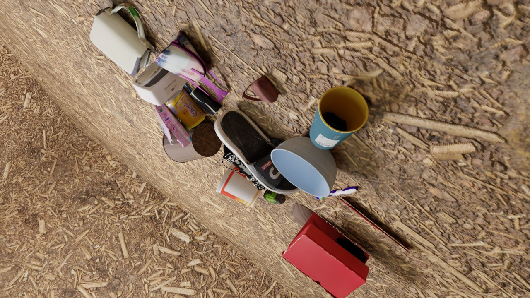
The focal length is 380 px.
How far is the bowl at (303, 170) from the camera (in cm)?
80.5
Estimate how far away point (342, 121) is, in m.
0.599
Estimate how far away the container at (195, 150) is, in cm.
115.9
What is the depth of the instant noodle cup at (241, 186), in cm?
119.6
